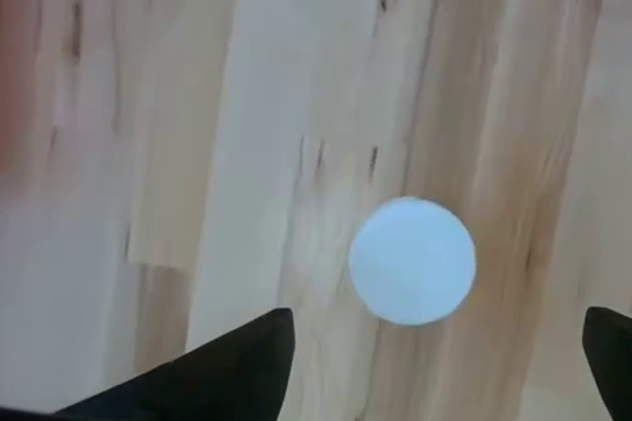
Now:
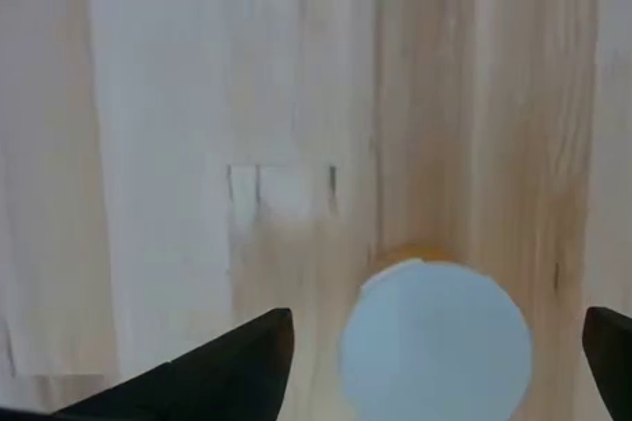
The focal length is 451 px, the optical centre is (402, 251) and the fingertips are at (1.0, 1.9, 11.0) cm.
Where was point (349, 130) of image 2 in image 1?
[392, 125]
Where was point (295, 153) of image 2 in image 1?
[350, 135]
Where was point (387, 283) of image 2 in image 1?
[390, 212]
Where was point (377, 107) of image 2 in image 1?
[414, 111]
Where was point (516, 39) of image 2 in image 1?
[524, 79]
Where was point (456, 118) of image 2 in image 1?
[471, 128]
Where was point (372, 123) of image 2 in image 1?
[409, 123]
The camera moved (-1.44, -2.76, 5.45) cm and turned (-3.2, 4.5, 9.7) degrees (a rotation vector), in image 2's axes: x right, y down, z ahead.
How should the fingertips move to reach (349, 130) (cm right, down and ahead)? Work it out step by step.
Match in image 1: (392, 125)
Lens distortion: small
Corrected for the turn = (392, 125) rotated by (3.2, -4.5, -9.7) degrees = (332, 103)
Parallax in y = 103 − 130 = -27 px
Pixels from centre = 103 − 251 = -148 px
Depth = (focal length × move down − pixels from centre × move ahead) / parallax = (451 × (-2.76) − (-148) × 5.45) / (-27) = (-1244.76 − (-806.6)) / (-27) = -438.16 / (-27) = 16.2 cm
Right of the camera = (x − centre x) × depth / focal length = (349 − 402) × 16.2 / 451 = -1.9 cm
Down from the camera = (y − centre y) × depth / focal length = (130 − 251) × 16.2 / 451 = -4.3 cm
From the fingertips = (right, down, depth) − fingertips = (-1.9, -4.3, 16.2) − (1.0, 1.9, 11.0) = (-2.9, -6.2, 5.2) cm
Between the fingers? no
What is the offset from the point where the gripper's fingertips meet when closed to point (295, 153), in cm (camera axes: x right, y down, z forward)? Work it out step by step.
Match in image 1: (350, 135)
Lens distortion: small
Corrected for the turn = (350, 135) rotated by (3.2, -4.5, -9.7) degrees = (291, 120)
Parallax in y = 120 − 153 = -33 px
Pixels from centre = 120 − 251 = -131 px
Depth = (focal length × move down − pixels from centre × move ahead) / parallax = (451 × (-2.76) − (-131) × 5.45) / (-33) = (-1244.76 − (-713.95)) / (-33) = -530.81 / (-33) = 16.1 cm
Right of the camera = (x − centre x) × depth / focal length = (295 − 402) × 16.1 / 451 = -3.8 cm
Down from the camera = (y − centre y) × depth / focal length = (153 − 251) × 16.1 / 451 = -3.5 cm
From the fingertips = (right, down, depth) − fingertips = (-3.8, -3.5, 16.1) − (1.0, 1.9, 11.0) = (-4.8, -5.4, 5.1) cm
Between the fingers? no
